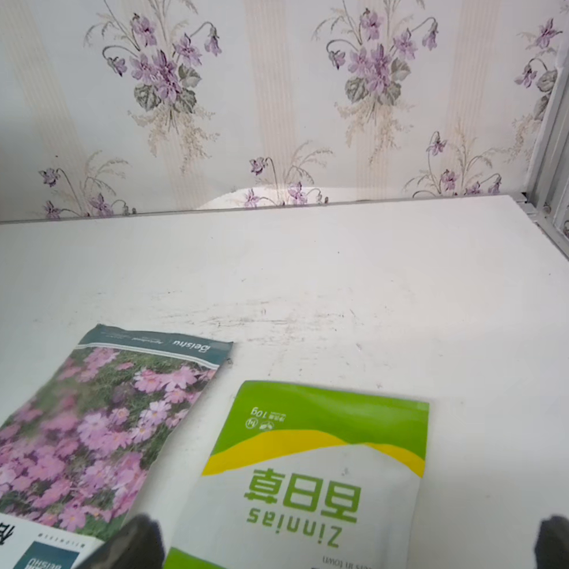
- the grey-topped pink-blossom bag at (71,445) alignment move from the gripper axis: Left: 150 mm / down: 69 mm.
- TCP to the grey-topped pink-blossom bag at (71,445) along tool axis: 99 mm.
